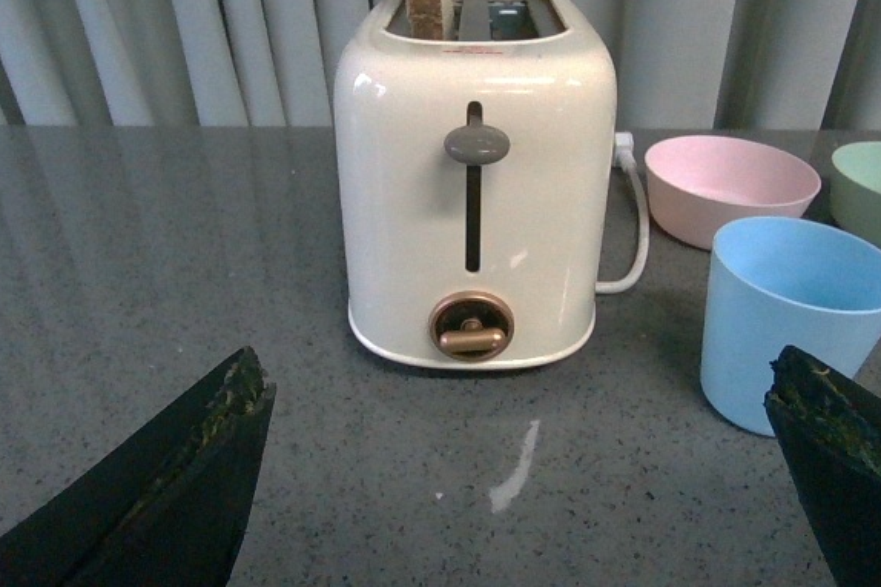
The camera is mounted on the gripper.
**Suppose a coordinate system puts the toaster at a higher x than the cup. Toward which image side, left or right, does x increase?**
Left.

**For the cup to have a smaller x coordinate than the toaster, which way must the x-axis increase across the image: left or right?**
Left.

**If you cut the picture in two and binned the half with the pink bowl seen at (x=706, y=180), which half, left or right, did you bin?**
Right.

**Suppose the wrist-camera picture is spun 180 degrees. Of the toaster or the cup, which ends up closer to the image's top?**
The cup.

